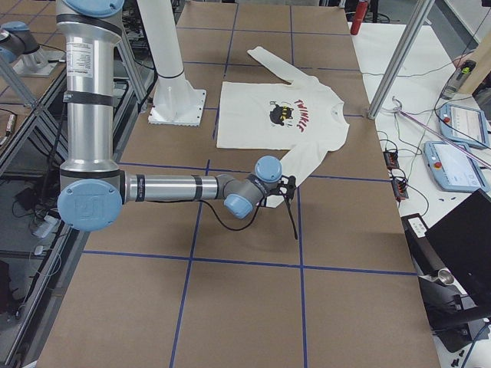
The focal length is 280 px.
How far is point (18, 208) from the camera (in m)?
1.97
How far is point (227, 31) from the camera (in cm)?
194.8
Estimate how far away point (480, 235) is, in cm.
80.6
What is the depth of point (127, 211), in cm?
113.6
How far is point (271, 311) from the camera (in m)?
0.93
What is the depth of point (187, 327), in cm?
89.8
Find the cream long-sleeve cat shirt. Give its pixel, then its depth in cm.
(303, 116), 145.1 cm
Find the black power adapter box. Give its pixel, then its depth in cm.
(416, 227), 113.7 cm
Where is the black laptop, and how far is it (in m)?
(450, 256), 0.931 m
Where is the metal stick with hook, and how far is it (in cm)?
(399, 110), 163.0 cm
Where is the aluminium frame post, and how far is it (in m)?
(420, 14), 1.016 m
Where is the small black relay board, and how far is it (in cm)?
(391, 158), 138.4 cm
